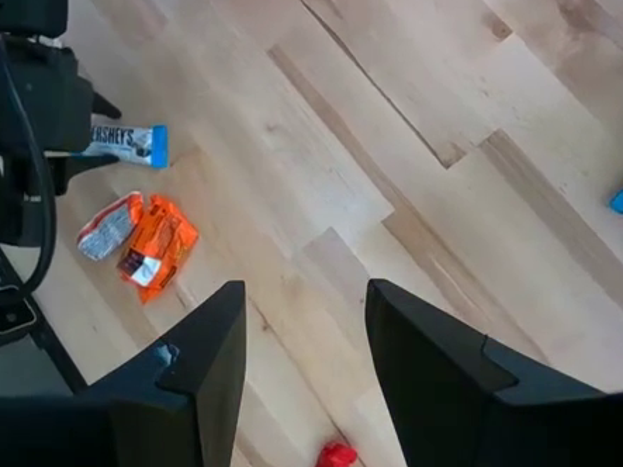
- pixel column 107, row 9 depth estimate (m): 0.378
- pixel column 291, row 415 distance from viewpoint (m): 0.366
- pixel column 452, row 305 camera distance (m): 0.329
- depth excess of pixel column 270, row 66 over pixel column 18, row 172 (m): 0.052
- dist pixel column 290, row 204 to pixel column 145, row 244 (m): 0.124
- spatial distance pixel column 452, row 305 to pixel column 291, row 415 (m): 0.153
